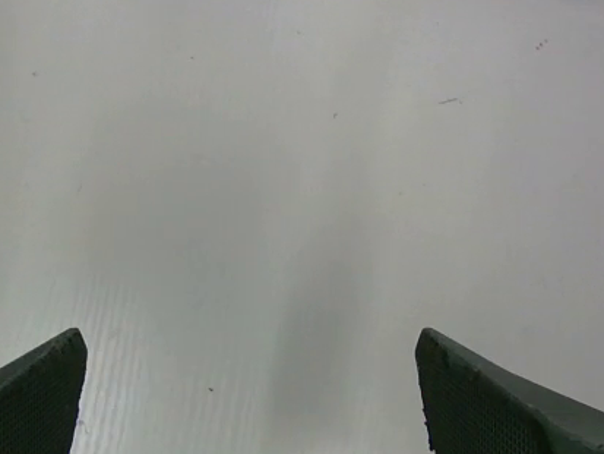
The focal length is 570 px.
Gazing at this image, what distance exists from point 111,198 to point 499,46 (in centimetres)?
22.9

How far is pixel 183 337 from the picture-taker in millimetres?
283

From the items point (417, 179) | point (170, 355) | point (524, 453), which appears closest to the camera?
point (524, 453)

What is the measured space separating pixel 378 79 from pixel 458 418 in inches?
9.37

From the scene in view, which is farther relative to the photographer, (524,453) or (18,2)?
(18,2)

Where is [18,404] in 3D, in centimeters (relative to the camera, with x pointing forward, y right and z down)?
(10.1, -5.3, 3.3)

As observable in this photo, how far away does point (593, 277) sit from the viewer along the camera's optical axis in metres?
0.30

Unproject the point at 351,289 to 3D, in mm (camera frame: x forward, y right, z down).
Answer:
(294, 25, 32)

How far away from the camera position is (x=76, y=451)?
0.27 meters

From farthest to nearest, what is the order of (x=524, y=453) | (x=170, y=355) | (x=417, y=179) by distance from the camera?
(x=417, y=179)
(x=170, y=355)
(x=524, y=453)

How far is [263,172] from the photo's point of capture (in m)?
0.31

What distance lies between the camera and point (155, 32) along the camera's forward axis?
32.3cm

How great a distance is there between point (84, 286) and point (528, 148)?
0.25 m

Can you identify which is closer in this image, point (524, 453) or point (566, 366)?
point (524, 453)

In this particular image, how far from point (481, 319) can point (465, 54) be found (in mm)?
146

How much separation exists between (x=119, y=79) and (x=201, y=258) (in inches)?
4.40

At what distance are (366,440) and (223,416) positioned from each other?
0.233 feet

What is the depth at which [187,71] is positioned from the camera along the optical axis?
319 mm

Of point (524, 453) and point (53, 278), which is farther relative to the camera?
point (53, 278)

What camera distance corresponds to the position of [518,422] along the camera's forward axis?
92mm

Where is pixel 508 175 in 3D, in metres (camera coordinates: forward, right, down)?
(0.314, 0.109, -0.027)

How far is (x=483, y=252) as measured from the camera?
303 mm

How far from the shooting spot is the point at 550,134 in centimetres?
32.2
